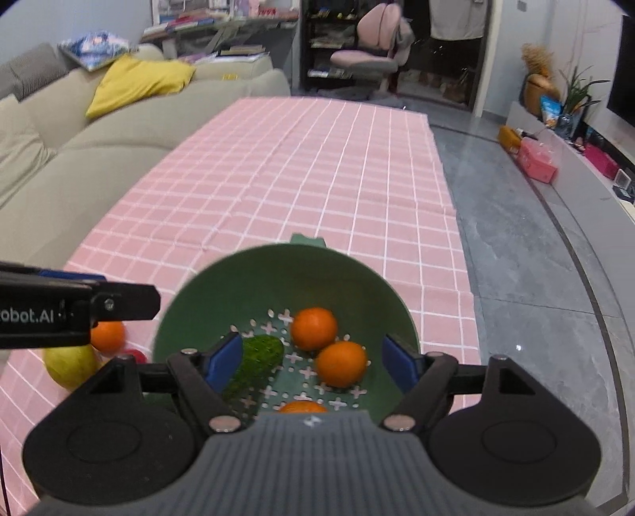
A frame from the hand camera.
How far back from the lens is the green colander bowl seen at column 286, row 273? 27.3 cm
Depth estimate for the pink chair seen at column 373, row 52, please. 179.6 cm
Find the depth of the beige sofa seen at column 99, row 151. 62.4 cm
